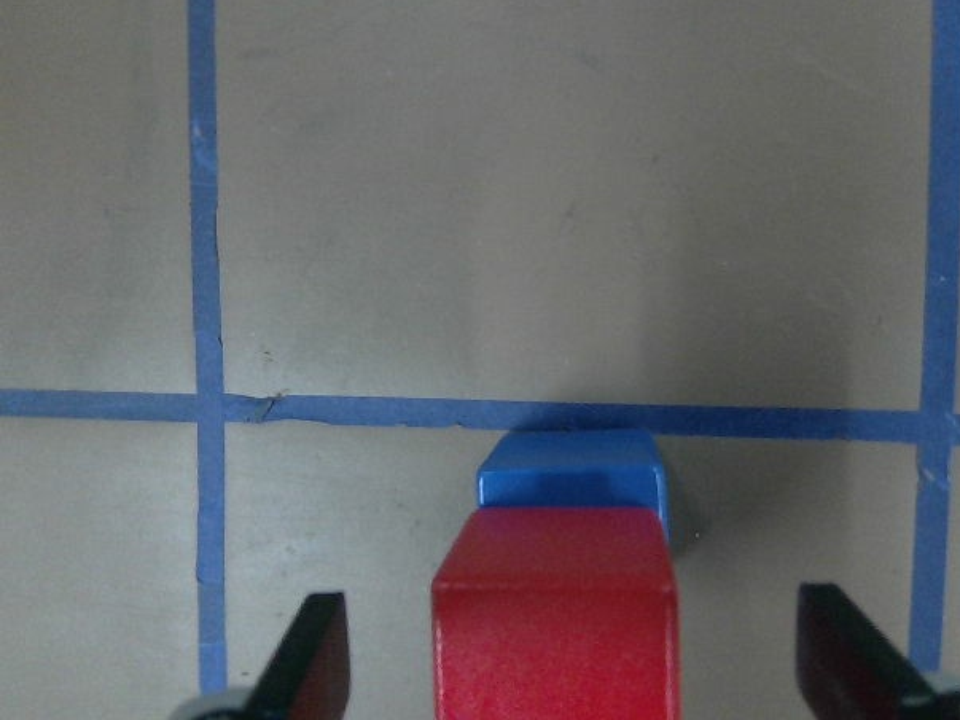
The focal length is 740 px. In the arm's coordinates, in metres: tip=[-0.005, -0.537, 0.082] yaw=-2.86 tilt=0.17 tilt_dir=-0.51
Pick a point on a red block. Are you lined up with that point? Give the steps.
Red block: at (558, 609)
Spot straight below the gripper: (567, 604)
Error right in the picture ~ -0.001 m
Error up in the picture ~ 0.002 m
Picture right, in the arm's axes = (cos(yaw), sin(yaw)) = (cos(-2.86), sin(-2.86)) = (-0.961, -0.278)
Picture up, in the arm's axes = (-sin(yaw), cos(yaw)) = (0.278, -0.961)
Move = error right * picture right + error up * picture up = -0.001 * (-0.961, -0.278) + 0.002 * (0.278, -0.961) = (0.002, -0.002) m
New position = tip + move = (-0.005, -0.537) + (0.002, -0.002) = (-0.003, -0.539) m
Length of the move = sqrt(0.002**2 + (-0.002)**2) = 0.003 m
Lined up (within 0.02 m)? 0.003 < 0.02, so yes
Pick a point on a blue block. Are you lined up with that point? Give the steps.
Blue block: at (578, 469)
Spot straight below the gripper: (567, 604)
Error right in the picture ~ 0.002 m
Error up in the picture ~ 0.023 m
Picture right, in the arm's axes = (cos(yaw), sin(yaw)) = (cos(-2.86), sin(-2.86)) = (-0.961, -0.278)
Picture up, in the arm's axes = (-sin(yaw), cos(yaw)) = (0.278, -0.961)
Move = error right * picture right + error up * picture up = 0.002 * (-0.961, -0.278) + 0.023 * (0.278, -0.961) = (0.004, -0.023) m
New position = tip + move = (-0.005, -0.537) + (0.004, -0.023) = (-0.001, -0.560) m
Length of the move = sqrt(0.004**2 + (-0.023)**2) = 0.023 m
Lined up (within 0.02 m)? 0.023 >= 0.02, so no
